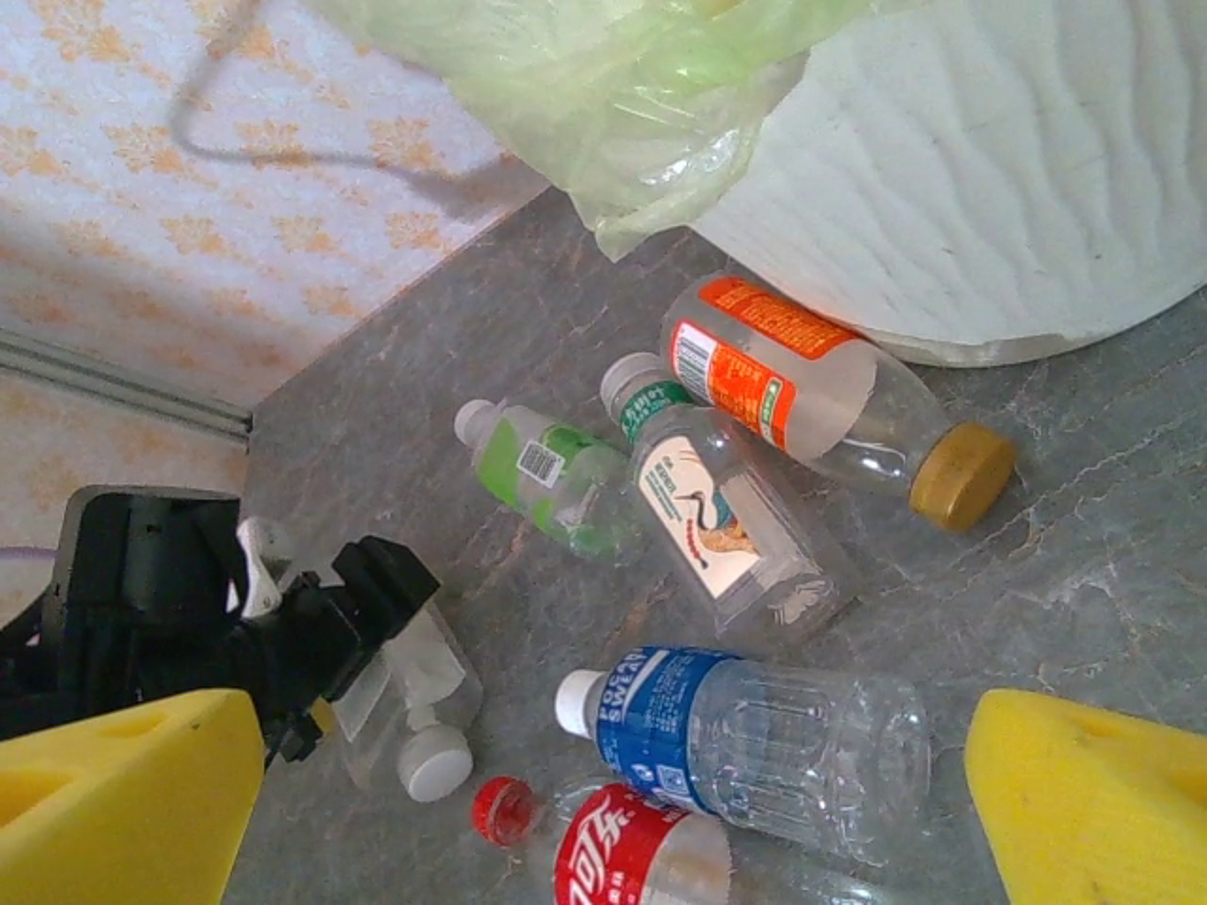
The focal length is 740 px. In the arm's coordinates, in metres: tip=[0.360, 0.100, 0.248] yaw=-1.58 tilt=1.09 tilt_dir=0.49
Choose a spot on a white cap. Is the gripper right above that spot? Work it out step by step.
White cap: pixel (434, 762)
Spot straight below the gripper: (1071, 760)
Error right in the picture: about -0.325 m
Error up in the picture: about 0.005 m
Picture right, in the arm's axes = (cos(yaw), sin(yaw)) = (cos(-1.58), sin(-1.58)) = (-0.009, -1.000)
Picture up, in the arm's axes = (-sin(yaw), cos(yaw)) = (1.000, -0.009)
Move = error right * picture right + error up * picture up = -0.325 * (-0.009, -1.000) + 0.005 * (1.000, -0.009) = (0.008, 0.325) m
Target = tip + move = (0.360, 0.100) + (0.008, 0.325) = (0.368, 0.425) m
Distance to move = sqrt(0.008^2 + 0.325^2) = 0.325 m
Lined up (within 0.02 m)? 0.325 >= 0.02, so no
